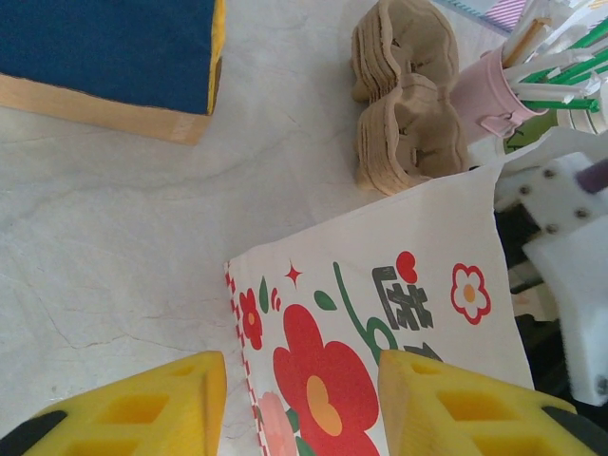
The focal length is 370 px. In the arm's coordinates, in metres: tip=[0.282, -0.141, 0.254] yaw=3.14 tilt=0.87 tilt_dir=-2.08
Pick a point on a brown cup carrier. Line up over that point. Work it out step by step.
Brown cup carrier: at (410, 142)
Where the gripper would land: (151, 346)
Error right in the image ≈ 0.241 m
Error up in the image ≈ 0.209 m
Image right, in the arm's axes = (cos(yaw), sin(yaw)) = (cos(3.14), sin(3.14)) = (-1.000, 0.002)
Image up, in the arm's axes = (-sin(yaw), cos(yaw)) = (-0.002, -1.000)
Move = error right × image right + error up × image up = 0.241 × (-1.000, 0.002) + 0.209 × (-0.002, -1.000) = (-0.241, -0.209) m
Target = tip + move = (0.282, -0.141) + (-0.241, -0.209) = (0.041, -0.350) m
Length of the move = √((-0.241)² + (-0.209)²) = 0.319 m
Already lined up (within 0.02 m)? 0.319 ≥ 0.02, so no
